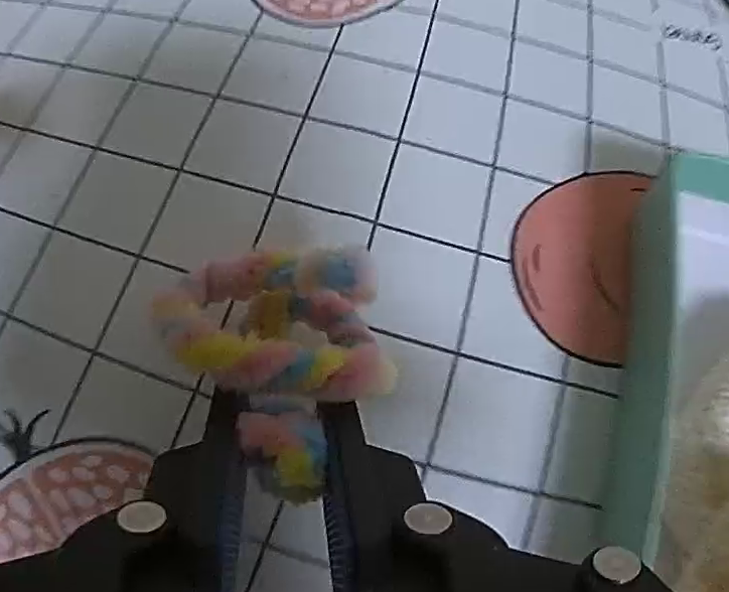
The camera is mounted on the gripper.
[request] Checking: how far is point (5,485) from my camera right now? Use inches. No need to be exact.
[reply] About 5 inches.
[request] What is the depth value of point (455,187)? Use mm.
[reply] Maybe 174 millimetres.
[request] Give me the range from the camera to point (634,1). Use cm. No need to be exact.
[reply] Its depth is about 21 centimetres.
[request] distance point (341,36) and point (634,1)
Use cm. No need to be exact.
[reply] Straight line: 12 centimetres.
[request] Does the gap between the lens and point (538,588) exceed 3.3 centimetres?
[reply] yes
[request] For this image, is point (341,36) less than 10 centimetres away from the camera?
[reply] no
